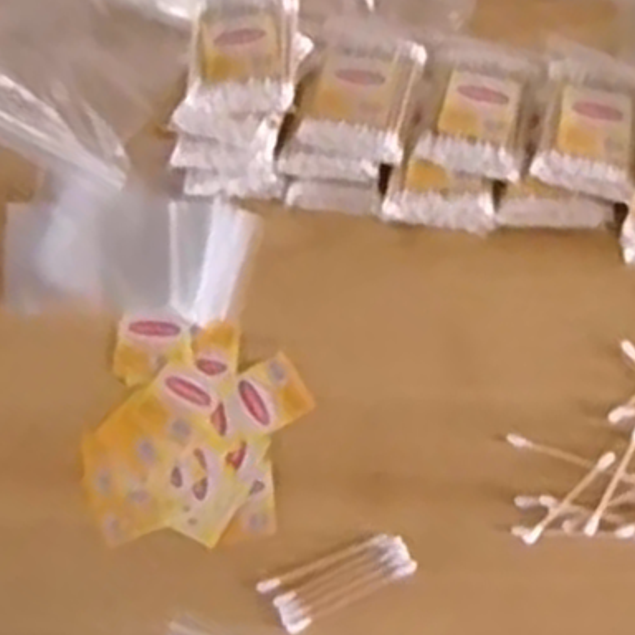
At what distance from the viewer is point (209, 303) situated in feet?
2.378

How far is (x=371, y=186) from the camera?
0.745 meters

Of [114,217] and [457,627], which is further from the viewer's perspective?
[114,217]

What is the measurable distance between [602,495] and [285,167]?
0.255 m

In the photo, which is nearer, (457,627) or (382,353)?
(457,627)

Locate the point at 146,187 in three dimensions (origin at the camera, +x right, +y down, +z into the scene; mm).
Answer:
(-98, -74, 751)

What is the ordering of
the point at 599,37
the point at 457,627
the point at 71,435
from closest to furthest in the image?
the point at 457,627 < the point at 71,435 < the point at 599,37

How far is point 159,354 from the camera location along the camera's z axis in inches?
27.99

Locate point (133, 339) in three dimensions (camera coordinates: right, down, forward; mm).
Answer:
(-102, 13, 714)

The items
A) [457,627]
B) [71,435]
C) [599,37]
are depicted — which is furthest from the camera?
[599,37]

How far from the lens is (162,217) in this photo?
0.744m

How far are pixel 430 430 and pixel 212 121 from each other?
0.208 m

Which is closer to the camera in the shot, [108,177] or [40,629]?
[40,629]

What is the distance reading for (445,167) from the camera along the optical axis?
0.718m

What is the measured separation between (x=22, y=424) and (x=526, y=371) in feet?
0.900

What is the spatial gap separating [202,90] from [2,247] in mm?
144

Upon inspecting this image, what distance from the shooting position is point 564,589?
2.069 ft

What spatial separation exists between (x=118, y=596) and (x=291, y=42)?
318mm

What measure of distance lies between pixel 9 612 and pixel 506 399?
28.4cm

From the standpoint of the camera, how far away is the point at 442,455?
2.228 feet

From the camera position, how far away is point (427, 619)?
2.071 feet

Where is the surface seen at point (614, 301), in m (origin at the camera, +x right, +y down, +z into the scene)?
(0.165, -0.008, 0.718)

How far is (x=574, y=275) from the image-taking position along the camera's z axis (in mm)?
729
